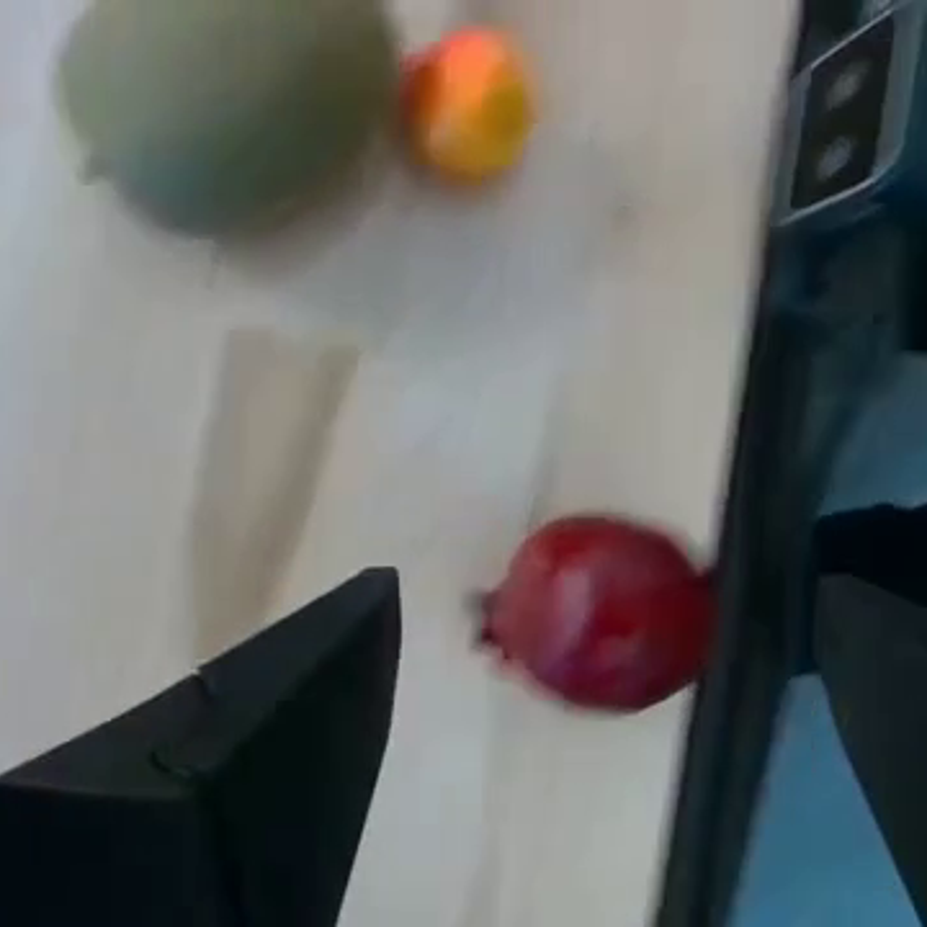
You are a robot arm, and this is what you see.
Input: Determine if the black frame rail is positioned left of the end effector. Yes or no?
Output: No.
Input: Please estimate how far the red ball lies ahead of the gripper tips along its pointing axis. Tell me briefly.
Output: Looks like 5.9 cm.
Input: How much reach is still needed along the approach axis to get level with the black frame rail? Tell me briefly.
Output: 11.7 cm along the approach axis.
